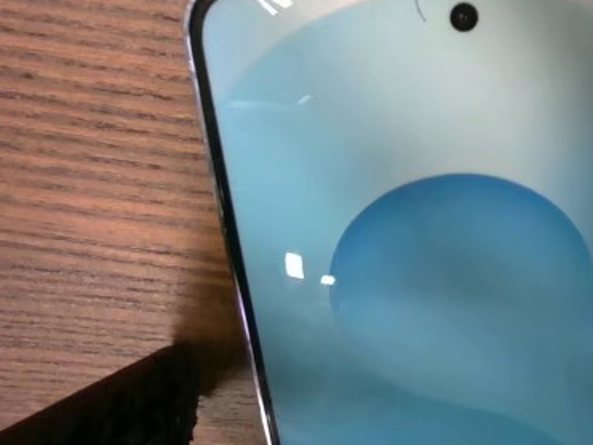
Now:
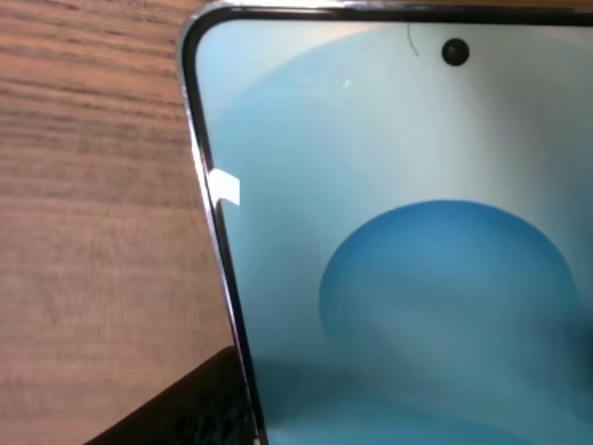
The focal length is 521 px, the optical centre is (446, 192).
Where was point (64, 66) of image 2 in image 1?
[147, 226]
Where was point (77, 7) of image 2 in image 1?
[160, 166]
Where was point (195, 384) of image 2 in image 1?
on the gripper
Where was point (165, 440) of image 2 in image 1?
on the gripper
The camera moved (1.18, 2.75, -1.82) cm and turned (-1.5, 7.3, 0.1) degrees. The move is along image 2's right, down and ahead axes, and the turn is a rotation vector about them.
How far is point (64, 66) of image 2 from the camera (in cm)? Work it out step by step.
Same point in image 1: (147, 226)
Lens distortion: small
With the camera's turn undone = (147, 226) rotated by (1.5, -7.3, -0.1) degrees = (52, 215)
Parallax in y = 215 - 66 = 149 px
Pixels from centre = 215 - 192 = 23 px
Depth = (focal length · move down - pixels from centre · move ahead) / parallax = (521 · 2.75 - 23 · (-1.82)) / 149 = (1432.75 - (-41.86)) / 149 = 1474.61 / 149 = 9.9 cm
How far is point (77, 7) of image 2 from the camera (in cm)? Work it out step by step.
Same point in image 1: (160, 166)
Lens distortion: small
With the camera's turn undone = (160, 166) rotated by (1.5, -7.3, -0.1) degrees = (66, 150)
Parallax in y = 150 - 7 = 143 px
Pixels from centre = 150 - 192 = -42 px
Depth = (focal length · move down - pixels from centre · move ahead) / parallax = (521 · 2.75 - (-42) · (-1.82)) / 143 = (1432.75 - 76.44) / 143 = 1356.31 / 143 = 9.5 cm
